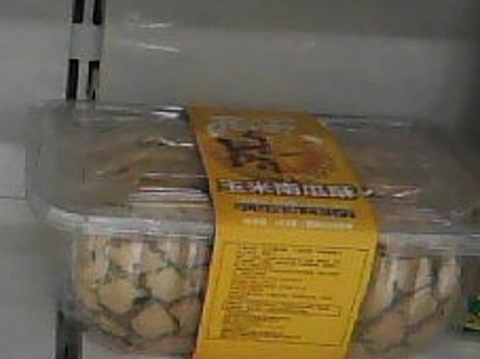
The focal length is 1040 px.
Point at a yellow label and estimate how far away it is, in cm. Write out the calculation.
Position in the image: (275, 237)
Endpoints: (215, 240), (378, 238)
Size in pixels = √((378 − 215)² + (240 − 238)²) = 163 px
True size ≈ 7.3 cm
Depth = focal length × true size / size in pixels = 1040 × 7.3 / 163 = 46.6 cm
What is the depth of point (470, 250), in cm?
48.0
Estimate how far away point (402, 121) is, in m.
0.605
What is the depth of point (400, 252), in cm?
47.6
